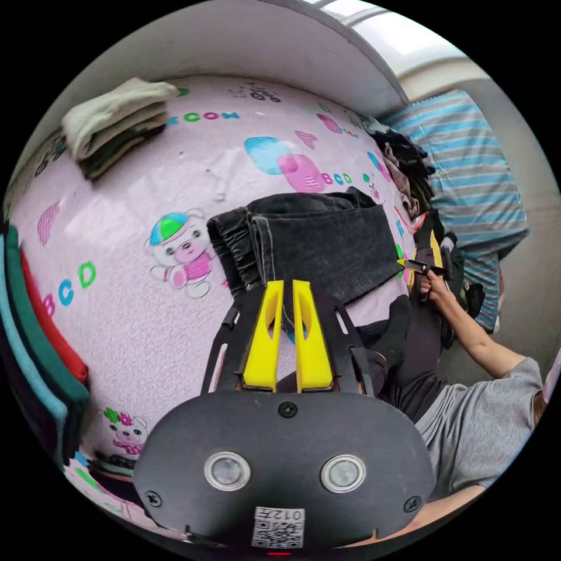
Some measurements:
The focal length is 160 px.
1. What distance separates point (225, 163) from the camera, in metres?
Somewhere near 0.321 meters.
2. What distance separates point (317, 343) from the camera, in metres?
Somewhere near 0.077 meters.
3. What distance separates point (380, 340) from the camera, in metres?
Somewhere near 0.484 meters.
4. What distance separates point (333, 159) from the camera, in metres?
Somewhere near 0.536 meters.
5. What distance separates point (192, 346) from the camera, in metres?
Somewhere near 0.264 meters.
6. What distance separates point (175, 343) from the camera, in metres?
Somewhere near 0.249 meters.
